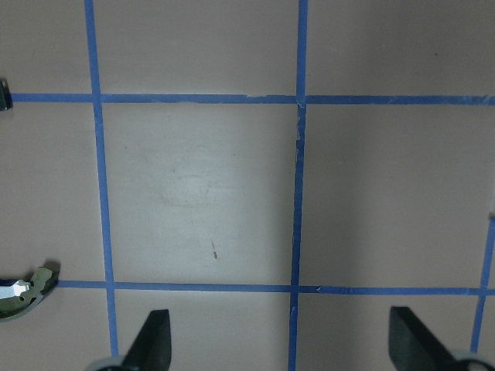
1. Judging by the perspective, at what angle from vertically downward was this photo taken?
12 deg.
